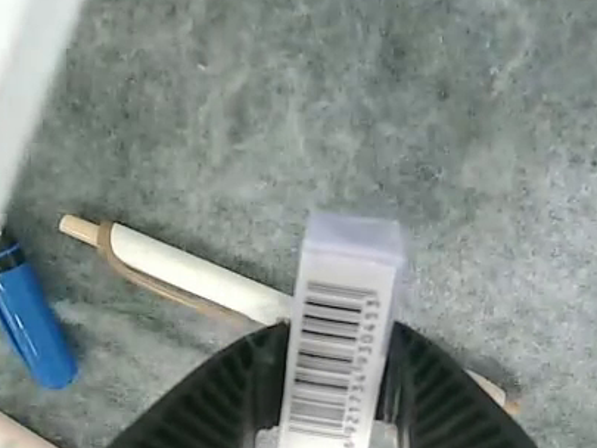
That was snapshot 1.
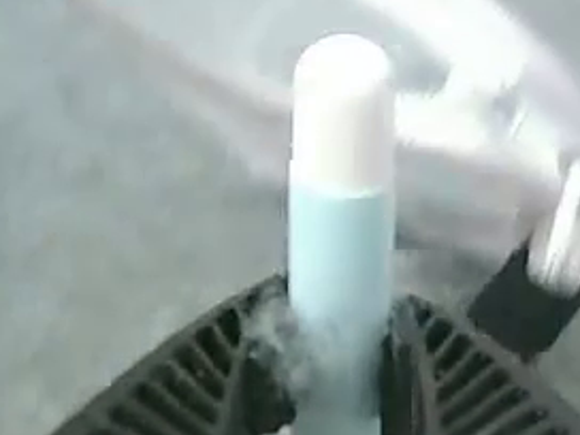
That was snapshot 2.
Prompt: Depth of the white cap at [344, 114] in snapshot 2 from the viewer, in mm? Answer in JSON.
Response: {"answer_mm": 113}

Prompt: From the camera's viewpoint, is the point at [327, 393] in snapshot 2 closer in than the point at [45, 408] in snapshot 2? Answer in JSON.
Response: {"answer": true}

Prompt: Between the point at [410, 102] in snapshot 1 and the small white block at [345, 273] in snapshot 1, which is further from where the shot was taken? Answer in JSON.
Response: {"answer": "point at [410, 102] in snapshot 1"}

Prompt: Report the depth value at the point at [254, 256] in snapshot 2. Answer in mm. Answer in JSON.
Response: {"answer_mm": 334}

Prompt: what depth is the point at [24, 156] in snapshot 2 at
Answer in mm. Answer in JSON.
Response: {"answer_mm": 369}

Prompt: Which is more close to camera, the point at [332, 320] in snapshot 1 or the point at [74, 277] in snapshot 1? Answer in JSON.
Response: {"answer": "point at [332, 320] in snapshot 1"}

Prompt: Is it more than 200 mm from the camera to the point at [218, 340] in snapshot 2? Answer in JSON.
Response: {"answer": false}

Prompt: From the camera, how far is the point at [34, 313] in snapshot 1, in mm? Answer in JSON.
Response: {"answer_mm": 203}

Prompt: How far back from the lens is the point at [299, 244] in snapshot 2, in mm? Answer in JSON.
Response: {"answer_mm": 122}

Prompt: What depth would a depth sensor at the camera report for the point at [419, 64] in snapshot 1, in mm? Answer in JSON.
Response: {"answer_mm": 169}

